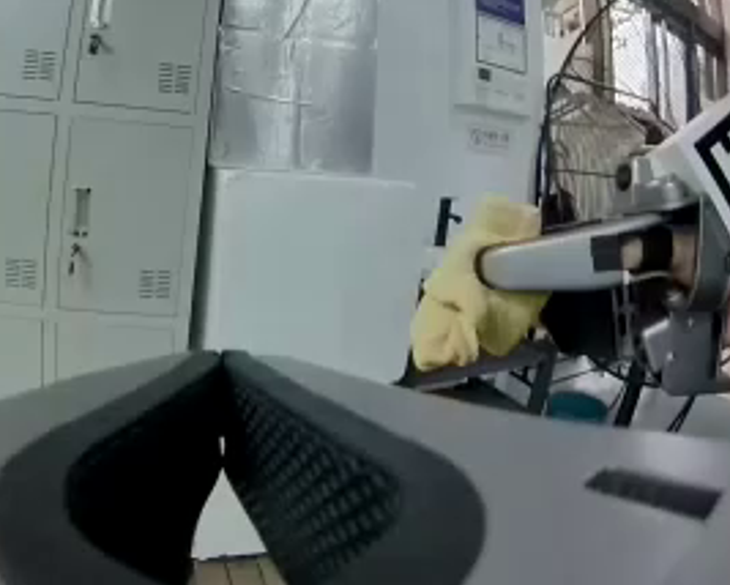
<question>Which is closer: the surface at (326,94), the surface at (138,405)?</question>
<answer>I'd say the surface at (138,405).</answer>
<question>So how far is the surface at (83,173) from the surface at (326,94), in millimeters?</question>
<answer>They're about 618 mm apart.</answer>
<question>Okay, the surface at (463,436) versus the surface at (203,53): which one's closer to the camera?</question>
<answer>The surface at (463,436), by the look of it.</answer>
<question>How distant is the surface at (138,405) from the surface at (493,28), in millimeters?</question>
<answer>It's about 1949 mm.</answer>
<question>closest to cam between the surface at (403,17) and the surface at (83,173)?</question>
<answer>The surface at (83,173).</answer>
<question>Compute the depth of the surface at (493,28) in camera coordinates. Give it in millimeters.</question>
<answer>The camera is 1572 mm from the surface at (493,28).</answer>
